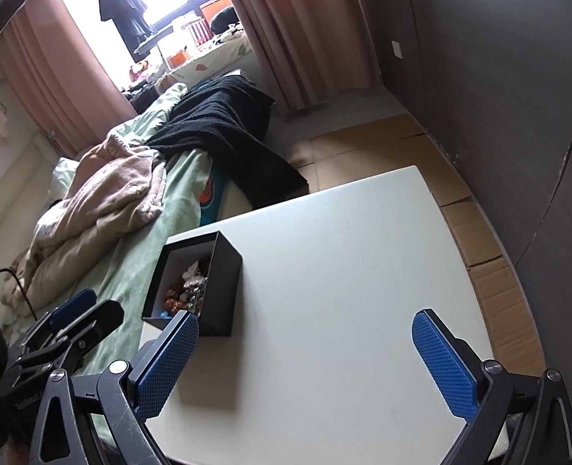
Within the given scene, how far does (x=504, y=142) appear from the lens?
1.441 feet

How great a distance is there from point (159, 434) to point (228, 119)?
89.7 cm

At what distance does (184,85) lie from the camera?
50.21 inches

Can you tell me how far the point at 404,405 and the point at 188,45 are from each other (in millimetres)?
2583

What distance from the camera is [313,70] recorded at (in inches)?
51.43

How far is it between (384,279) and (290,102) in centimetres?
148.6

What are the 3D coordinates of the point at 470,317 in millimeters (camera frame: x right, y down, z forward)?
(166, 77, 178)

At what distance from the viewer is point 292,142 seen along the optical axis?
1.35m

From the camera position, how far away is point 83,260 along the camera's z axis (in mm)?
506

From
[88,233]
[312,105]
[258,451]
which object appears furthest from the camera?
[312,105]

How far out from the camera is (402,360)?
18.8 centimetres

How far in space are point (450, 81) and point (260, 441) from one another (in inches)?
38.43

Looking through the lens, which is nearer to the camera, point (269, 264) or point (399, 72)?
point (269, 264)

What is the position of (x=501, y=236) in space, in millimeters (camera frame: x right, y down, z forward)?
(643, 7, 566)

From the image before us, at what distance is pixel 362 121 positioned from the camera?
4.035 feet

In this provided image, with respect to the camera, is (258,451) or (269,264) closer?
(258,451)

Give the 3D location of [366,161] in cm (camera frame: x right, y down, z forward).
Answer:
(33.9, -30.6, 102.7)

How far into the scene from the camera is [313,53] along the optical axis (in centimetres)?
121.5

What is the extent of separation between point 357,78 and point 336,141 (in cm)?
54.8

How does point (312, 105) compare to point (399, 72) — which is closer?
point (399, 72)

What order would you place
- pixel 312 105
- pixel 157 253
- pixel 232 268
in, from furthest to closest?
1. pixel 312 105
2. pixel 157 253
3. pixel 232 268

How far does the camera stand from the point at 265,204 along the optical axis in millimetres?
988

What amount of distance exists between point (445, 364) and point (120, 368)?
11.1 cm
